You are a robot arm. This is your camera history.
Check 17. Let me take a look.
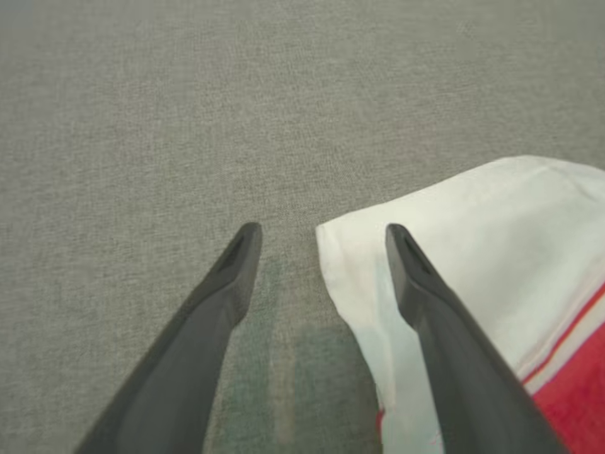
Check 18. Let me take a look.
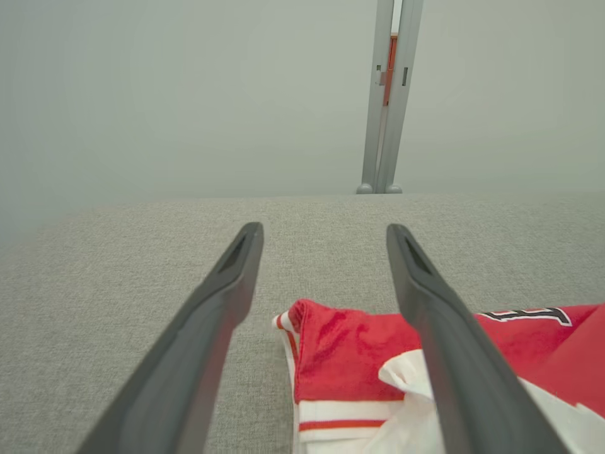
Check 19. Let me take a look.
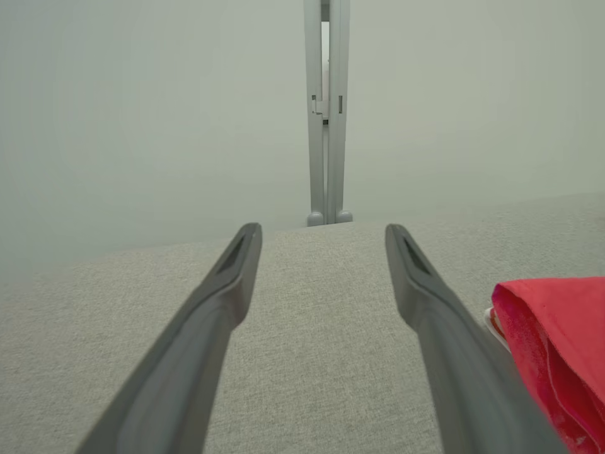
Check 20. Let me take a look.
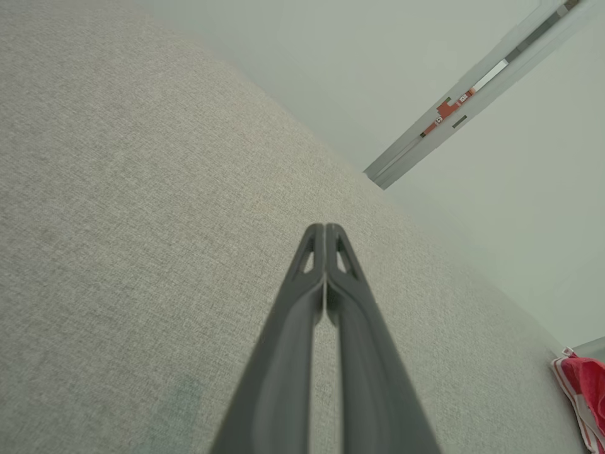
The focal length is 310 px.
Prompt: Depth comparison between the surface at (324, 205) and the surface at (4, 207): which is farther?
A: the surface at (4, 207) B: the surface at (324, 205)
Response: B

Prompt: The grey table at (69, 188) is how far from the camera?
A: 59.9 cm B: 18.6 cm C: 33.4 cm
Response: B

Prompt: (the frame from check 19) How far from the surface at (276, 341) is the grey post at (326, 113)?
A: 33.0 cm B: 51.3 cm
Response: B

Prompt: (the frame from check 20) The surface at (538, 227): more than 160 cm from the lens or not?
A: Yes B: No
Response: B

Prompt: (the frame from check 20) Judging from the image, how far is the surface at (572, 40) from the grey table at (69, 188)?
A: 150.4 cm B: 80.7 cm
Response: B

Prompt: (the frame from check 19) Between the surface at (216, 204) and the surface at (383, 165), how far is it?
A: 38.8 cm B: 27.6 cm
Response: A

